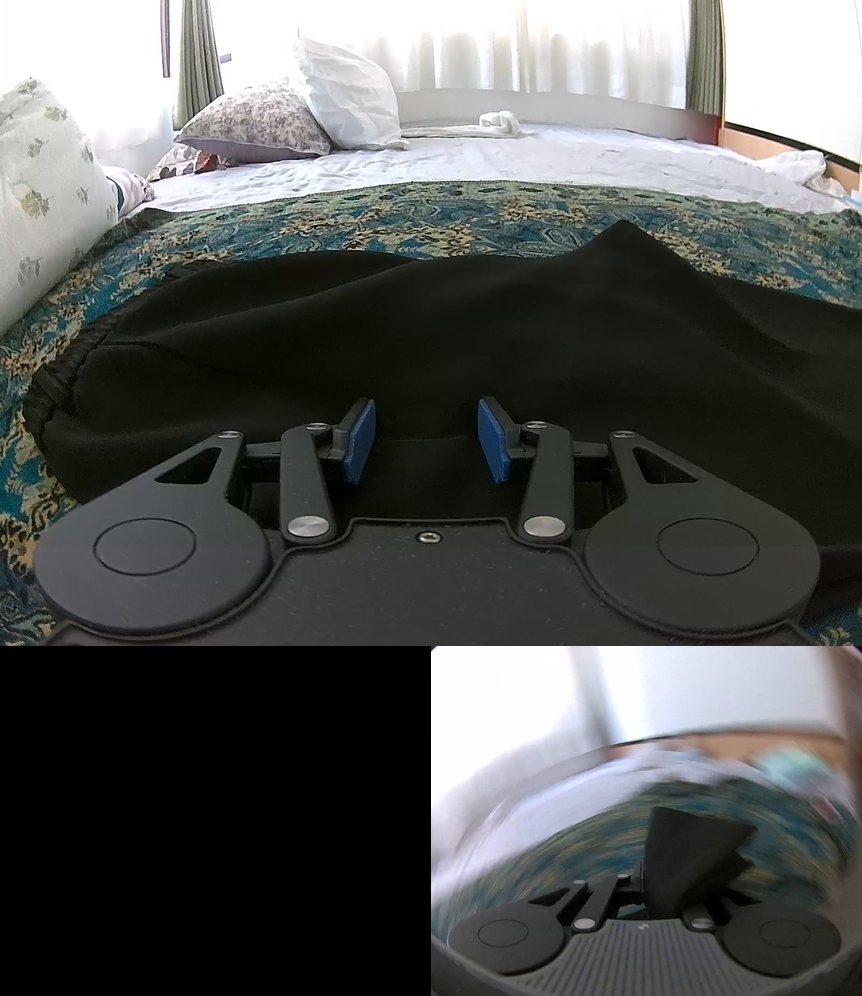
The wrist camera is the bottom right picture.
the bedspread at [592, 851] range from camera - 40.9 centimeters
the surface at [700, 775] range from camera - 63.4 centimeters
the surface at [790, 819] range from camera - 28.0 centimeters
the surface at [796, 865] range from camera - 20.1 centimeters
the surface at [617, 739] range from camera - 154.0 centimeters
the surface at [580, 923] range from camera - 5.5 centimeters
